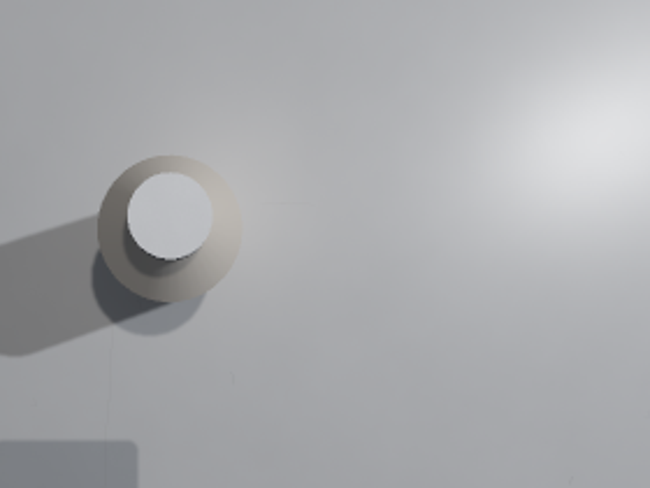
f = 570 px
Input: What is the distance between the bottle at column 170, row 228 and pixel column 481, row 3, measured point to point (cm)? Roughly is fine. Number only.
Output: 26
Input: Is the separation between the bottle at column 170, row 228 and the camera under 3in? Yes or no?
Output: no
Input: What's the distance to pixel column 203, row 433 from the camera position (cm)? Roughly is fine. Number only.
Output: 32
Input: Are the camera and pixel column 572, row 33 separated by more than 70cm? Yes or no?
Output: no
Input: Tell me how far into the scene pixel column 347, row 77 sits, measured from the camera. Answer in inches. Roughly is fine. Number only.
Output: 14
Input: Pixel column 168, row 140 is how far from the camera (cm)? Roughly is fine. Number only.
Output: 33
